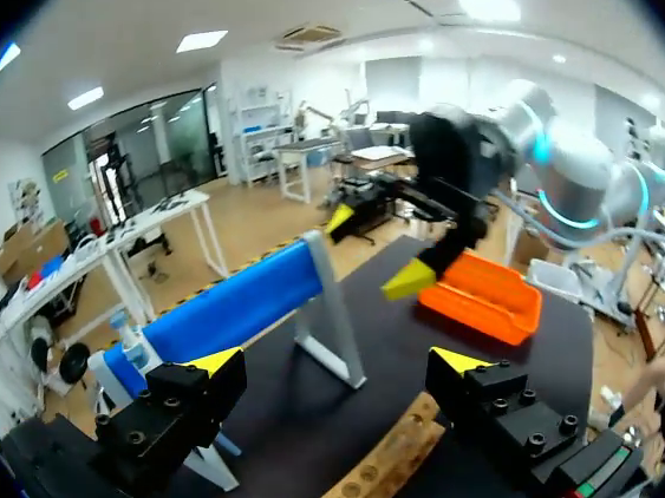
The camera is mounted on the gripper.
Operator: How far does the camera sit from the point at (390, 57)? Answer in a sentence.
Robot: I'd estimate 4.4 meters.
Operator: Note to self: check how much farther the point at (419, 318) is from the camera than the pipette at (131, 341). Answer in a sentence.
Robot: Depth difference is 0.4 meters.
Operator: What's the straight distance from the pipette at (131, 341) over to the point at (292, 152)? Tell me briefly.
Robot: Roughly 3.1 meters in a straight line.
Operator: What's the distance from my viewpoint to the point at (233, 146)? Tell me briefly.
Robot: Somewhere near 4.2 meters.
